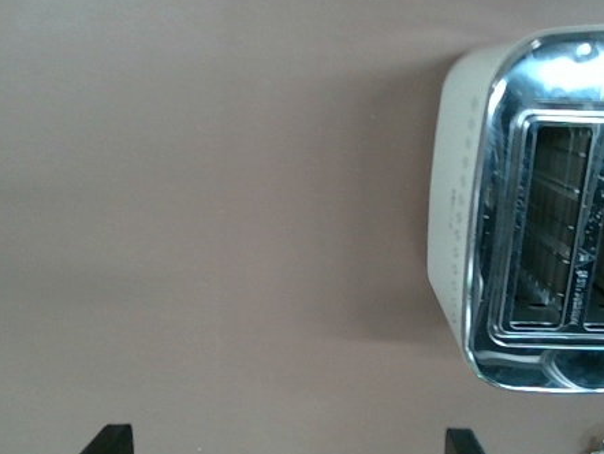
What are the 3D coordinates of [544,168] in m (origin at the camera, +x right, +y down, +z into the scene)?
(0.183, -0.044, 0.391)

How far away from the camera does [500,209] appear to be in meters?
0.337

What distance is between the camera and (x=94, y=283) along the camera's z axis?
1.849 feet

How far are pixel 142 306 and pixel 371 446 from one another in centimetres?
30.0

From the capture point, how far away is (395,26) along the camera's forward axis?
1.579ft

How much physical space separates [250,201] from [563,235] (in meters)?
0.291

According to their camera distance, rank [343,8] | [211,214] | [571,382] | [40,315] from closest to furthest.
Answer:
[571,382], [343,8], [211,214], [40,315]

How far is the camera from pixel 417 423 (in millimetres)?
584

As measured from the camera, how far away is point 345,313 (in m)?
0.555

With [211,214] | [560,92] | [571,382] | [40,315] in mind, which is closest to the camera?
[560,92]

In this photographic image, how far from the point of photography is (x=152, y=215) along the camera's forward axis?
1.774ft

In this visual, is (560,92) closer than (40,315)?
Yes

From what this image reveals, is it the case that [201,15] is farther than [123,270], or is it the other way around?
[123,270]

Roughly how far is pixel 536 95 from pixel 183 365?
0.445 m

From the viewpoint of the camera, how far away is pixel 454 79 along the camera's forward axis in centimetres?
43.4

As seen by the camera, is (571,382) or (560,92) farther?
(571,382)

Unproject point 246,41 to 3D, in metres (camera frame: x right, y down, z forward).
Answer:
(-0.050, -0.169, 0.493)

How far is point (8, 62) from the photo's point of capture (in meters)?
0.511

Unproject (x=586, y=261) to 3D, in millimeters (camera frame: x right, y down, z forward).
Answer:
(191, 23, 344)

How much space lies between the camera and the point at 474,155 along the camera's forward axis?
1.111 feet

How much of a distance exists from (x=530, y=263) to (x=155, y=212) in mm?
356

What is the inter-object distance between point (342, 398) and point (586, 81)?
0.408 m

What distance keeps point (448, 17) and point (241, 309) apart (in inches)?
13.78
